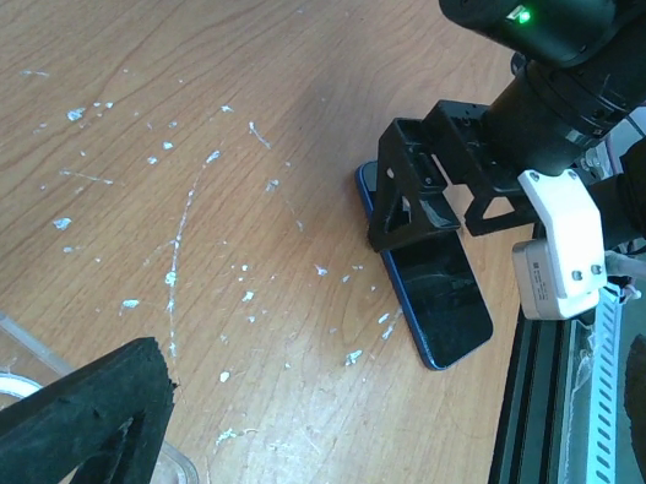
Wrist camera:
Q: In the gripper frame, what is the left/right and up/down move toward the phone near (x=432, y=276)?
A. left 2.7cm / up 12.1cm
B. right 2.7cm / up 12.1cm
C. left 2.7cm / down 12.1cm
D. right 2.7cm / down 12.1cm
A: D
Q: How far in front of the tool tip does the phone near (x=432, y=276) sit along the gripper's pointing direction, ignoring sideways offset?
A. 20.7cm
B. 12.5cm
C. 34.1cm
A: A
